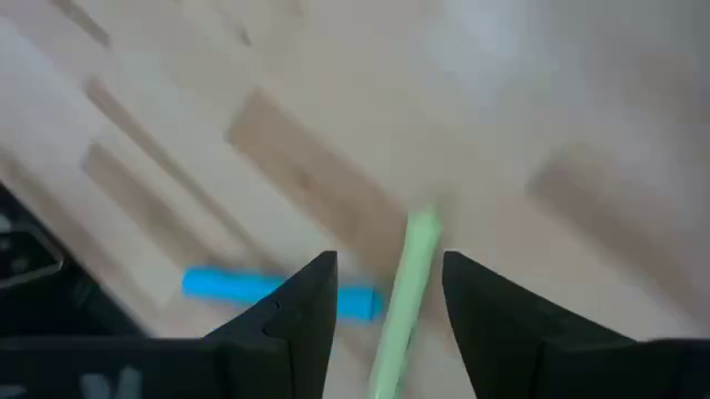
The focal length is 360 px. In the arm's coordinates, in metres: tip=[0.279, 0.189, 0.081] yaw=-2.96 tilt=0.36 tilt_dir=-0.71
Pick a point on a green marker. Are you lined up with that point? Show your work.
Green marker: pixel (423, 225)
Going straight down, the gripper lands at: (415, 223)
Error right in the picture: about 0.004 m
Error up in the picture: about -0.001 m
Picture right, in the arm's axes = (cos(yaw), sin(yaw)) = (cos(-2.96), sin(-2.96)) = (-0.984, -0.181)
Picture up, in the arm's axes = (-sin(yaw), cos(yaw)) = (0.181, -0.984)
Move = error right * picture right + error up * picture up = 0.004 * (-0.984, -0.181) + (-0.001) * (0.181, -0.984) = (-0.004, 0.000) m
Target = tip + move = (0.279, 0.189) + (-0.004, 0.000) = (0.275, 0.189) m
Length of the move = sqrt((-0.004)^2 + 0.000^2) = 0.004 m
Lined up (within 0.02 m)? 0.004 < 0.02, so yes
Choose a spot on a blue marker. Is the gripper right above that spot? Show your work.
Blue marker: pixel (211, 283)
Going straight down, the gripper lands at: (415, 223)
Error right in the picture: about -0.124 m
Error up in the picture: about -0.041 m
Picture right, in the arm's axes = (cos(yaw), sin(yaw)) = (cos(-2.96), sin(-2.96)) = (-0.984, -0.181)
Picture up, in the arm's axes = (-sin(yaw), cos(yaw)) = (0.181, -0.984)
Move = error right * picture right + error up * picture up = -0.124 * (-0.984, -0.181) + (-0.041) * (0.181, -0.984) = (0.115, 0.063) m
Target = tip + move = (0.279, 0.189) + (0.115, 0.063) = (0.394, 0.252) m
Length of the move = sqrt(0.115^2 + 0.063^2) = 0.131 m
Lined up (within 0.02 m)? 0.131 >= 0.02, so no
